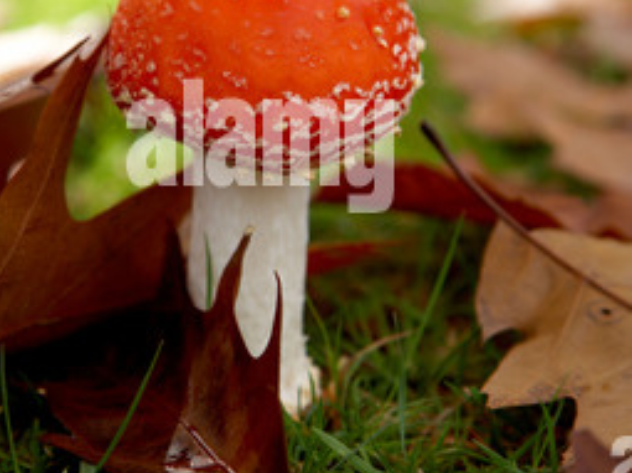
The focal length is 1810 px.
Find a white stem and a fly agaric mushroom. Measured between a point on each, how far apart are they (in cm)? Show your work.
White stem: at (258, 268), depth ≈ 42.4 cm
Fly agaric mushroom: at (261, 92), depth ≈ 37.8 cm
Difference across the image ≈ 3.9 cm
Depth difference = 42.4 - 37.8 = 4.6 cm
Distance = √(difference across the image² + depth difference²) = √(3.9² + 4.6²) = 6.0 cm
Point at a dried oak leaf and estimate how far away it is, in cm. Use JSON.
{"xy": [189, 419], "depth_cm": 38.0}
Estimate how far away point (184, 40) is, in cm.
38.0
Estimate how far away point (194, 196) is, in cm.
42.6
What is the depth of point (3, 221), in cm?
38.5
